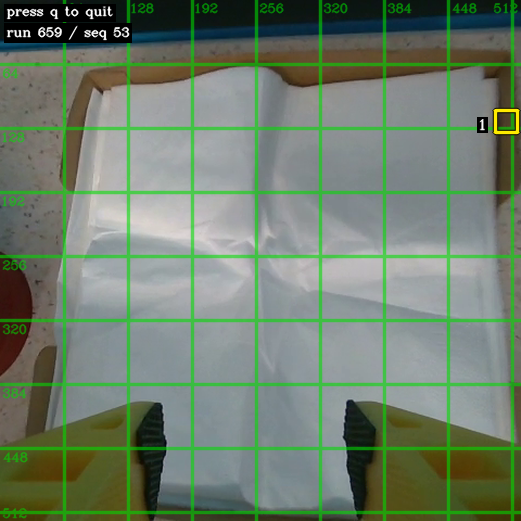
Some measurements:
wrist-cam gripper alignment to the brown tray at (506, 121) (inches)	right 4.5 and up 1.8
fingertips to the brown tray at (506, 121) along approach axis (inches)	5.2
